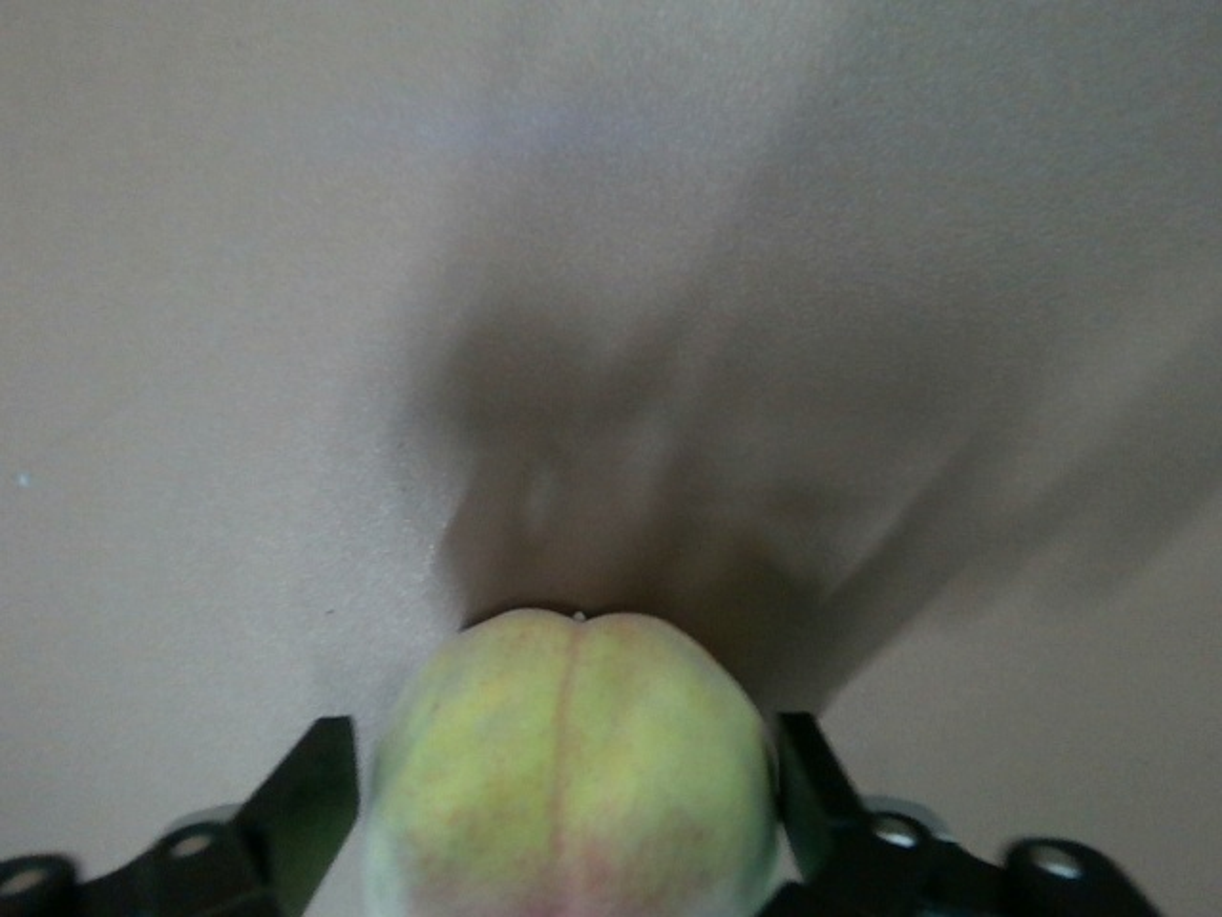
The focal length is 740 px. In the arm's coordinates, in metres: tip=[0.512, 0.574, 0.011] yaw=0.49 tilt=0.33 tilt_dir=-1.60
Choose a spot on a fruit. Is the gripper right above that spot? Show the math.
Fruit: at (575, 768)
Spot straight below the gripper: (575, 701)
Gap right in the picture ≈ 0.011 m
Gap up in the picture ≈ 0.026 m, ignoring height (the point only appears below the landing spot because of the viewpoint)
Picture right, in the arm's axes = (cos(yaw), sin(yaw)) = (cos(0.49), sin(0.49)) = (0.882, 0.471)
Picture up, in the arm's axes = (-sin(yaw), cos(yaw)) = (-0.471, 0.882)
Move = gap right · picture right + gap up · picture up = 0.011 · (0.882, 0.471) + 0.026 · (-0.471, 0.882) = (-0.003, 0.028) m
Target = tip + move = (0.512, 0.574) + (-0.003, 0.028) = (0.509, 0.602) m
Distance to move = √((-0.003)² + 0.028²) = 0.028 m
Lined up (within 0.02 m)? 0.028 ≥ 0.02, so no
